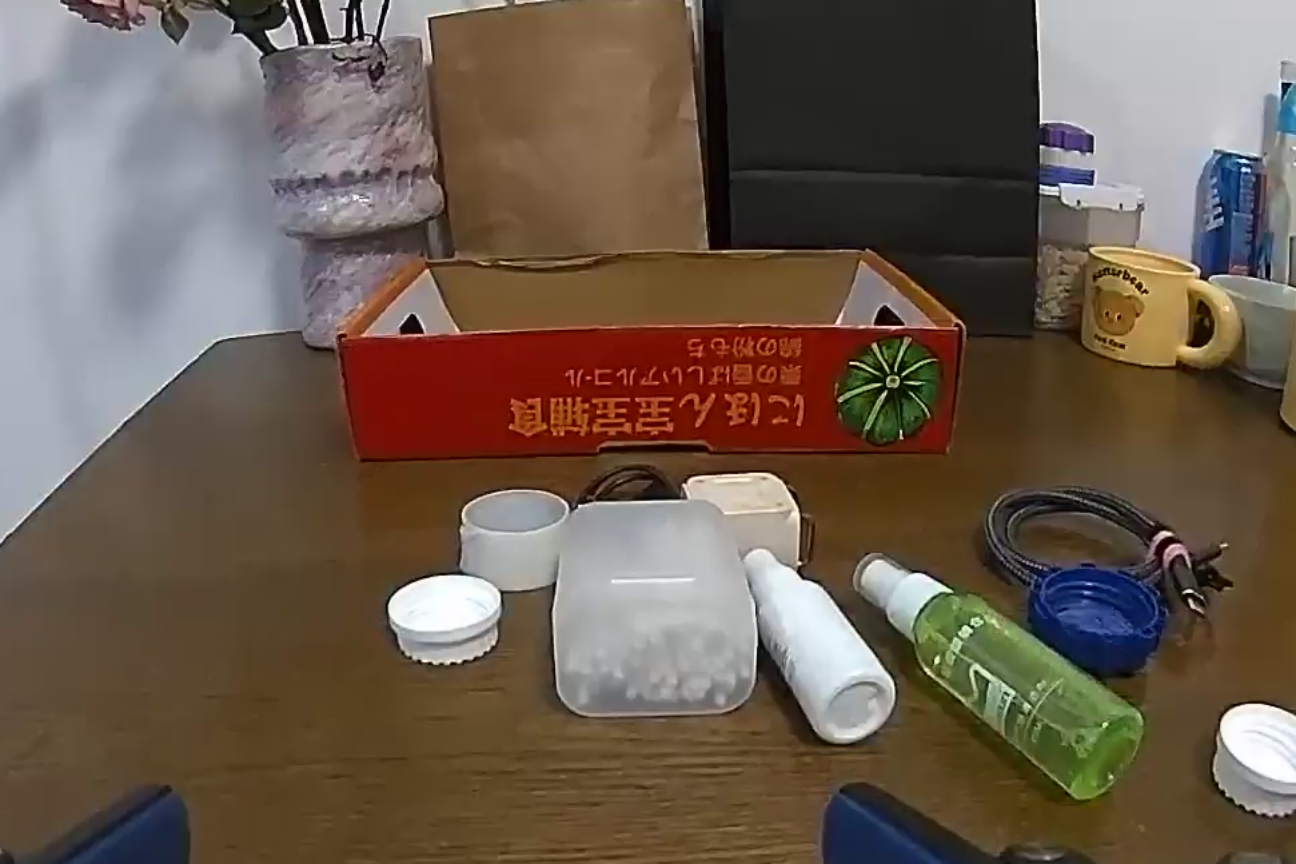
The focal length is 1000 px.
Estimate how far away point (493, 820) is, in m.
0.29
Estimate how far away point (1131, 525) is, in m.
0.39
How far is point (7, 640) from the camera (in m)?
0.40
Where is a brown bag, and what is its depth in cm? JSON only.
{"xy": [569, 118], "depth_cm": 73.4}
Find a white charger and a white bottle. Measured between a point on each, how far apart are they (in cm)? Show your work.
White charger: pixel (742, 512), depth ~ 38.6 cm
White bottle: pixel (822, 652), depth ~ 30.6 cm
Offset across the image ~ 4.8 cm
Depth offset = 38.6 - 30.6 = 8.0 cm
Distance = sqrt(offset across the image**2 + depth offset**2) = sqrt(4.8**2 + 8.0**2) = 9.3 cm
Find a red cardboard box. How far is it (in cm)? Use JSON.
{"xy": [649, 398], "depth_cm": 51.4}
